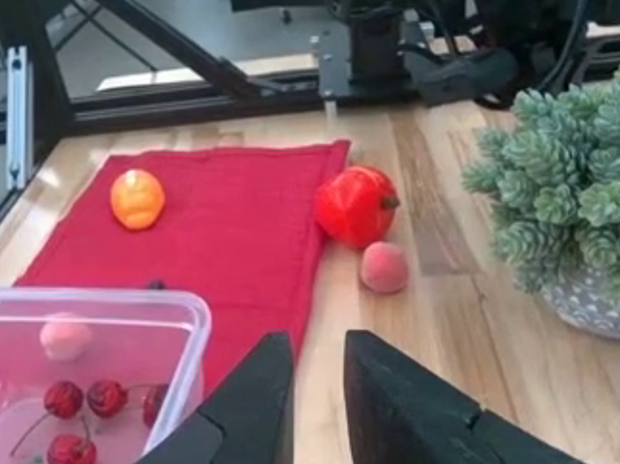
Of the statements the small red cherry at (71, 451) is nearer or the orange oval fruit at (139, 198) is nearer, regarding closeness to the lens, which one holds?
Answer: the small red cherry is nearer
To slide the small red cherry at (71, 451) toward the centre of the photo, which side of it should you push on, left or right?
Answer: left
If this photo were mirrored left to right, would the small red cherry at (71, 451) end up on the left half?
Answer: no
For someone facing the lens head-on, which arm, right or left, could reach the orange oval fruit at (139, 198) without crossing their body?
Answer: right
